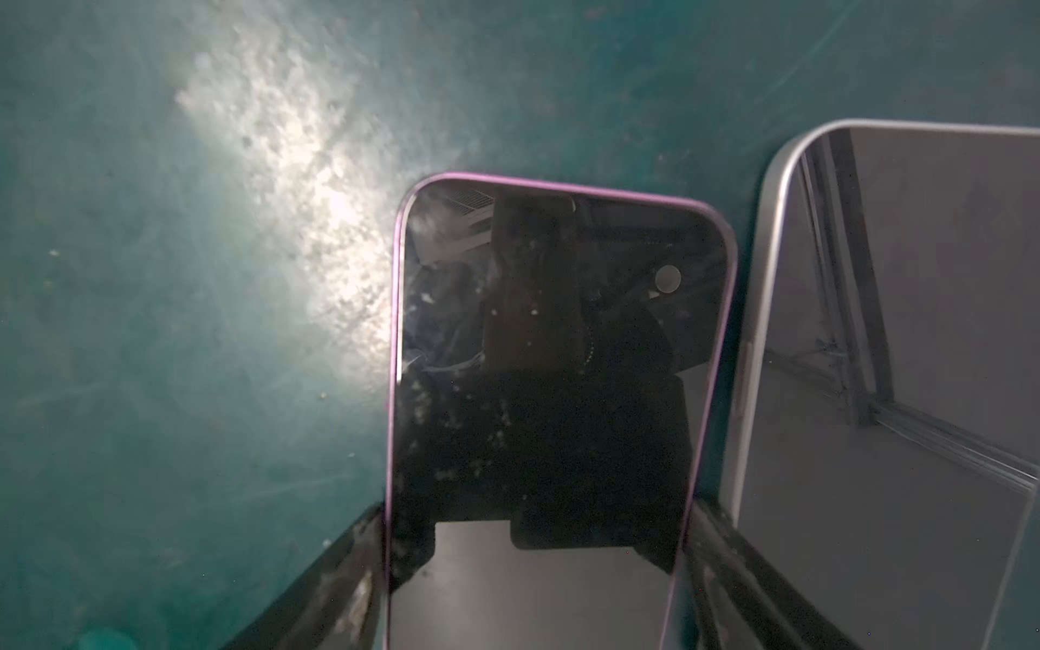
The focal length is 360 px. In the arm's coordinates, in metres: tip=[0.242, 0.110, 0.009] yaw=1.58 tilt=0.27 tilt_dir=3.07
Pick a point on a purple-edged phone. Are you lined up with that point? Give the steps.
Purple-edged phone: pixel (565, 290)
Spot straight below the gripper: (530, 526)
Offset right in the image ≈ 0.007 m
Offset up in the image ≈ 0.058 m
Image right, in the arm's axes = (cos(yaw), sin(yaw)) = (cos(1.58), sin(1.58)) = (-0.009, 1.000)
Image up, in the arm's axes = (-sin(yaw), cos(yaw)) = (-1.000, -0.009)
Move = offset right * image right + offset up * image up = 0.007 * (-0.009, 1.000) + 0.058 * (-1.000, -0.009) = (-0.058, 0.006) m
Goal = tip + move = (0.242, 0.110) + (-0.058, 0.006) = (0.184, 0.116) m
Length of the move = sqrt((-0.058)^2 + 0.006^2) = 0.058 m
Lined up (within 0.02 m)? 0.058 >= 0.02, so no
